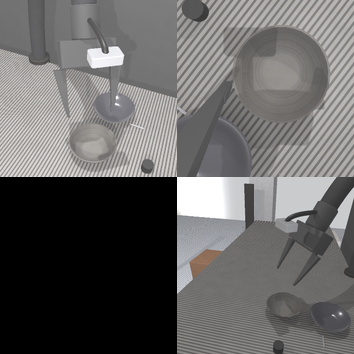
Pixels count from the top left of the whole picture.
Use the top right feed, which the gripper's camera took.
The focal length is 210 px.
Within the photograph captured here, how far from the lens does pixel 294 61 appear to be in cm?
32.9

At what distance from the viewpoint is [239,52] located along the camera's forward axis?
0.966 ft

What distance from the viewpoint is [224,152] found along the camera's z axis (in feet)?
1.179

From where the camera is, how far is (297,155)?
35.6 cm

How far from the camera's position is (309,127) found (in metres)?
0.347

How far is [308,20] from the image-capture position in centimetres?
32.0

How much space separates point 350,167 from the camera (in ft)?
1.156

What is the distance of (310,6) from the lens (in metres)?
0.317
